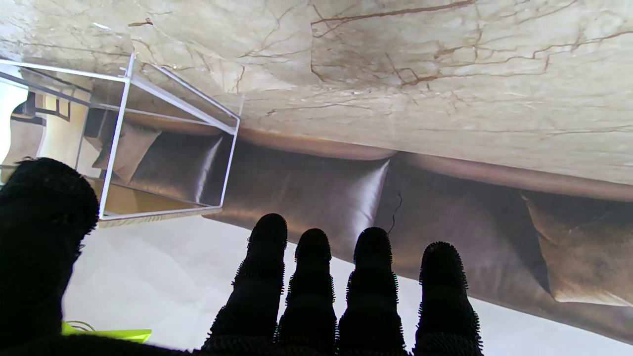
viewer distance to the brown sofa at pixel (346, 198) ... 0.51 m
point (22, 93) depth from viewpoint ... 0.85 m
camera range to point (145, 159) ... 0.71 m
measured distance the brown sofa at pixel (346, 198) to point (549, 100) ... 0.34 m
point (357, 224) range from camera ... 0.49 m
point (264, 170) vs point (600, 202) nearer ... point (600, 202)
